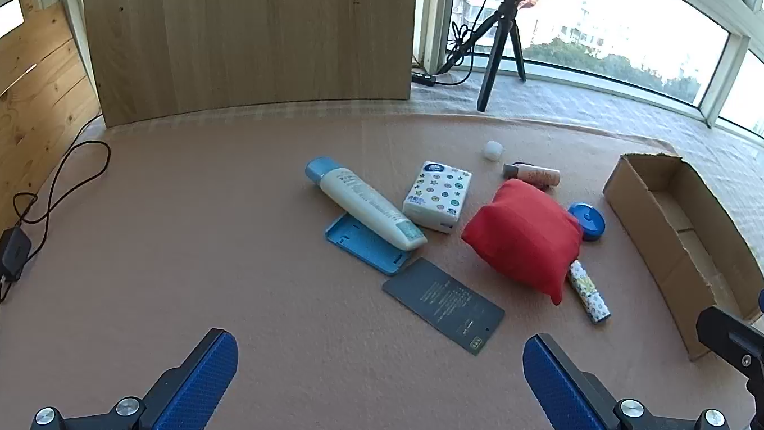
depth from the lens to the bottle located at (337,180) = 33.1cm
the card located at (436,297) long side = 9.7cm
